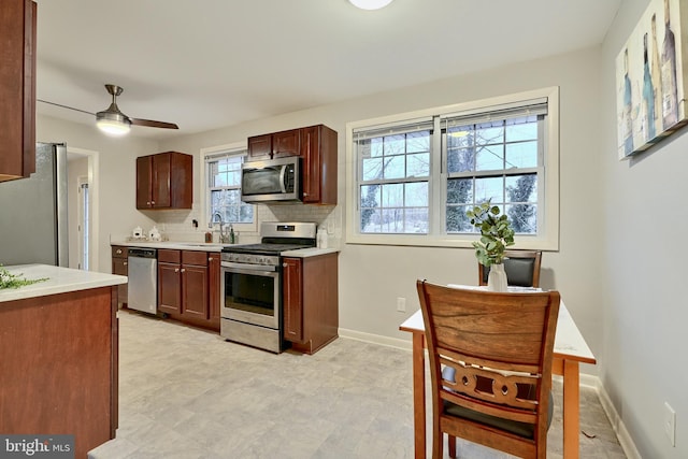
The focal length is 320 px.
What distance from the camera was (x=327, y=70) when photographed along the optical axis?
8.93 ft

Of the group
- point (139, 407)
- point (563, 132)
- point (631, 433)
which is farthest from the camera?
point (563, 132)

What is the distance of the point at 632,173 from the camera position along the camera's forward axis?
169 centimetres

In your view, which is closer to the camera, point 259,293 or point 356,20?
point 356,20

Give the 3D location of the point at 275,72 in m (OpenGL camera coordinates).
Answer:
(-0.60, 1.37, -2.76)

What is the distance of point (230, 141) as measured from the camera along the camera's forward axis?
13.8ft

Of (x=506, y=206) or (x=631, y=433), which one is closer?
(x=631, y=433)

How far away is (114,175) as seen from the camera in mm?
4441

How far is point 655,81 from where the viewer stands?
1.35 m

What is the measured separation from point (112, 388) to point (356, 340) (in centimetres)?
213

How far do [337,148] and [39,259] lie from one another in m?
2.58

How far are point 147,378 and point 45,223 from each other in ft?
4.31

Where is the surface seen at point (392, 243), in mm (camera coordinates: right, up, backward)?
(478, -137, -3088)

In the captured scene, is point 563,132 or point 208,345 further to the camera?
point 208,345

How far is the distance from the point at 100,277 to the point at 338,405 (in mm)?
1568

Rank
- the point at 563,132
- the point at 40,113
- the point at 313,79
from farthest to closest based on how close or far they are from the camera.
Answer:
1. the point at 40,113
2. the point at 313,79
3. the point at 563,132

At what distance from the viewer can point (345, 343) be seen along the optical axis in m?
3.17

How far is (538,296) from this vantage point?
37.0 inches

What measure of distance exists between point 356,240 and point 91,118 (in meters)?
3.67

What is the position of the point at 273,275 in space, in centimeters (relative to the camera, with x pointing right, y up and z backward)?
(-65, -43, -293)

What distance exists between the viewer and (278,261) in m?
2.90

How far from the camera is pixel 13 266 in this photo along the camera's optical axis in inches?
79.1

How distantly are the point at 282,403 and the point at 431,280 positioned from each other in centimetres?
162
